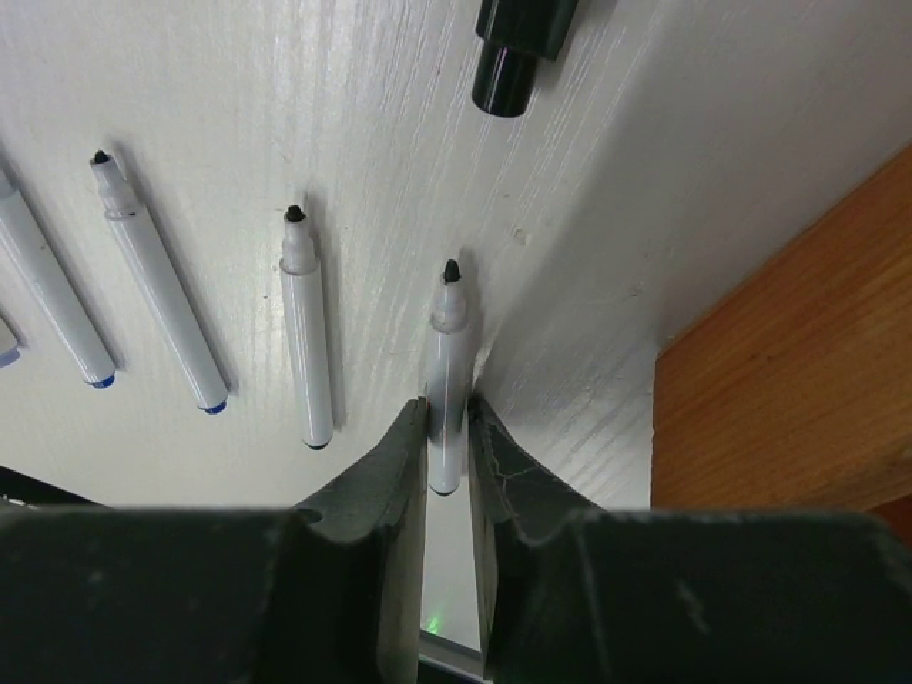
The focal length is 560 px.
the pen located at (128, 217) lateral side ... left
